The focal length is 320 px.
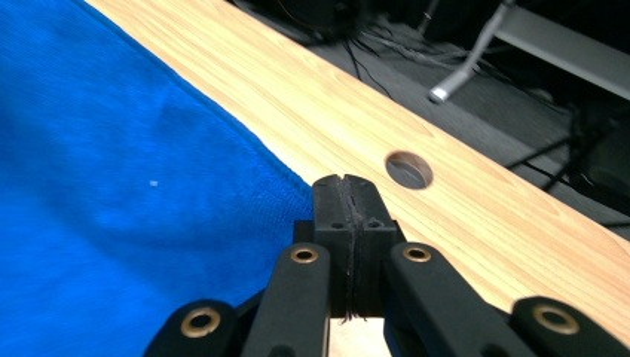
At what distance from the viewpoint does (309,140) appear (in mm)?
315

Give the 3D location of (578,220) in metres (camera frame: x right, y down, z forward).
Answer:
(0.261, 0.041, 0.315)

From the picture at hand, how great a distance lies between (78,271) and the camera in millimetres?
199

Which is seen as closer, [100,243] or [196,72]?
[100,243]

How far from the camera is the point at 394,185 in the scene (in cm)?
29.9

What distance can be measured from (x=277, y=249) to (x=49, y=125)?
16.5cm

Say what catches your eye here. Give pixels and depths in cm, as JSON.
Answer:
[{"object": "cloth", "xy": [112, 185], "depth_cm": 20.0}]

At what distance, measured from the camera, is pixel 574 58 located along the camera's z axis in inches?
56.53

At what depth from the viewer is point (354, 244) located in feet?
0.265

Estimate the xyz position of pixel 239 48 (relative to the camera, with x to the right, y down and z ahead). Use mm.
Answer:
(-89, -159, 390)

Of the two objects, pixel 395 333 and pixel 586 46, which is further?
pixel 586 46

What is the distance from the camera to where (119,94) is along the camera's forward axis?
7.53 inches

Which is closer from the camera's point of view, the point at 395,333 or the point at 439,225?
the point at 395,333

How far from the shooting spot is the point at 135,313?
19.1 centimetres

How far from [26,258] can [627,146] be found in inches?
45.65

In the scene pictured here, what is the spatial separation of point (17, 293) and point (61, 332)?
0.037 meters

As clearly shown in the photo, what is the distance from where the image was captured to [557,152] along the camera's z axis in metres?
1.490

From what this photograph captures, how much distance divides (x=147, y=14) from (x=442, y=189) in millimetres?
405
